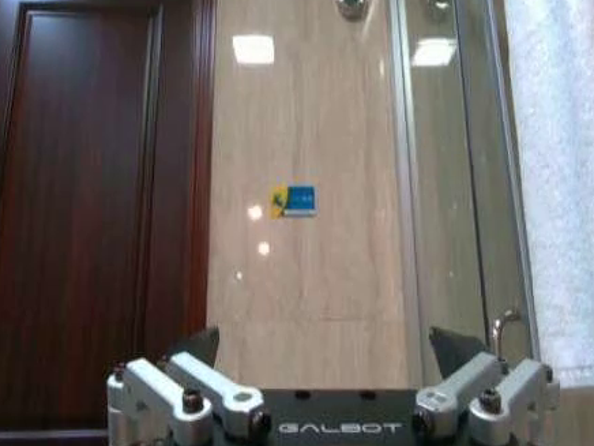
How far from the camera would you say point (70,394) is? I need it in m. Tell me briefly.
I'd say 1.154 meters.

Quick one: depth of point (66,330)? I need it in m. Tell me briefly.
Around 1.181 meters.

In this picture, how far from the camera is point (202,243)? I need it in m. Tell me briefly.
Point (202,243) sits about 1.129 meters away.

Give me the range from the camera to point (11,78). I need it in m. Tell me briefly.
I'd estimate 1.301 meters.

Tell me the distance between point (109,332) and point (11,78). I need it in m. Tell me briefly.
~0.647 meters

Range to point (382,89)? I need it in m. Tell me briefly.
I'd say 1.240 meters.

